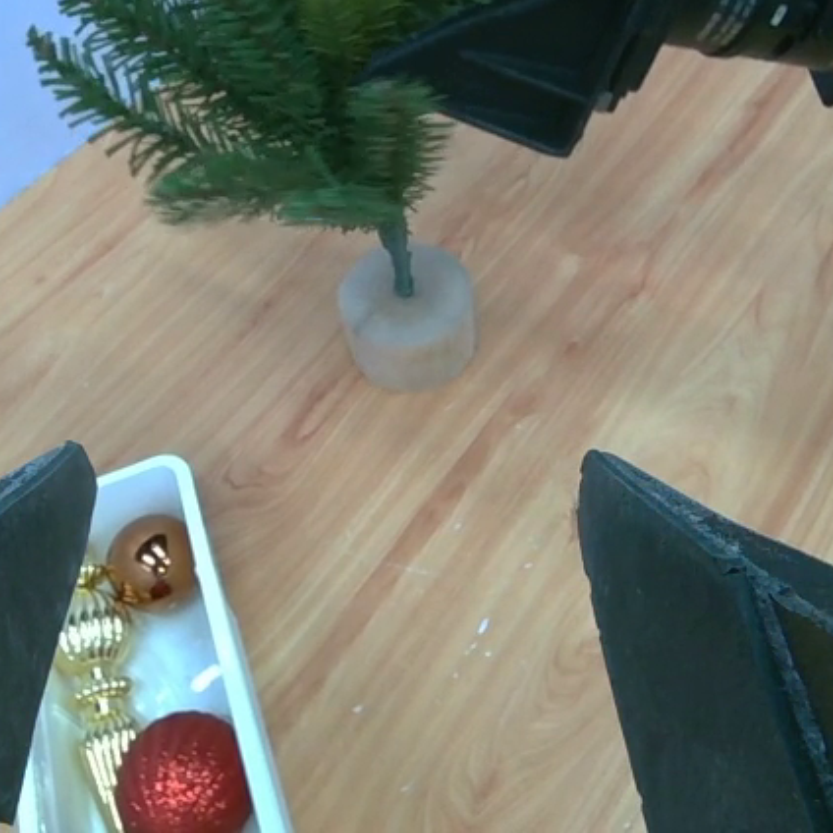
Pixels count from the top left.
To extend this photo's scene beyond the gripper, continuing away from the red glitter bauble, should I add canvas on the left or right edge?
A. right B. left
A. right
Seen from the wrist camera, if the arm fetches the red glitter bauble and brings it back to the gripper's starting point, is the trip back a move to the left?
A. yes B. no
B. no
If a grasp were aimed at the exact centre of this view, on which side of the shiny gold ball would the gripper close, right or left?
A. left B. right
B. right
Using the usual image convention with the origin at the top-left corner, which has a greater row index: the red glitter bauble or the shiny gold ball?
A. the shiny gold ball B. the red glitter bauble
B. the red glitter bauble
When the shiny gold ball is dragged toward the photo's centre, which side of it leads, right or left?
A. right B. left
A. right
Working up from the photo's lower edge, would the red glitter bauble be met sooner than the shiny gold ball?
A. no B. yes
B. yes
